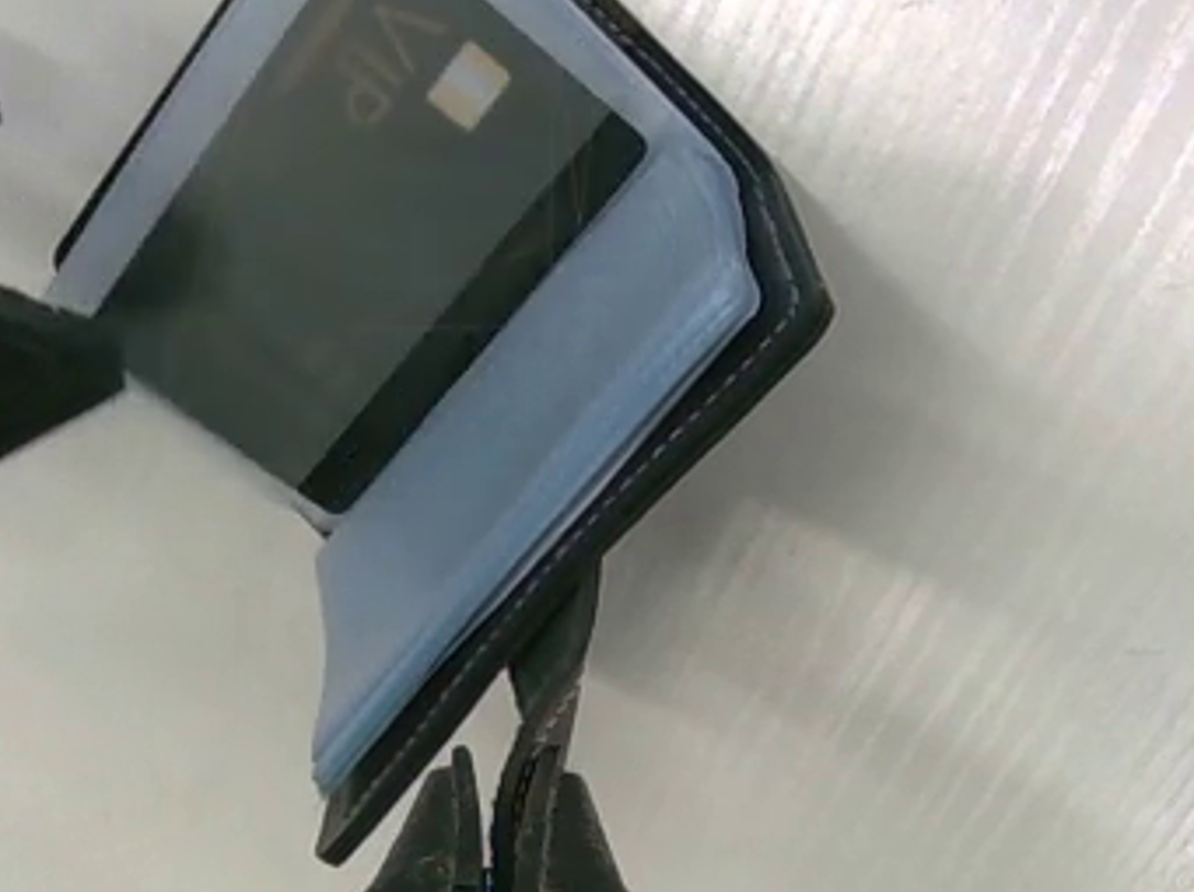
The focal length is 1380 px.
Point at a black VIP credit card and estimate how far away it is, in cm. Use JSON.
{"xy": [404, 173], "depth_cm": 22.2}
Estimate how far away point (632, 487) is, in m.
0.162
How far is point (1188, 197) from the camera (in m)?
0.195
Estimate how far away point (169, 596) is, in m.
0.271
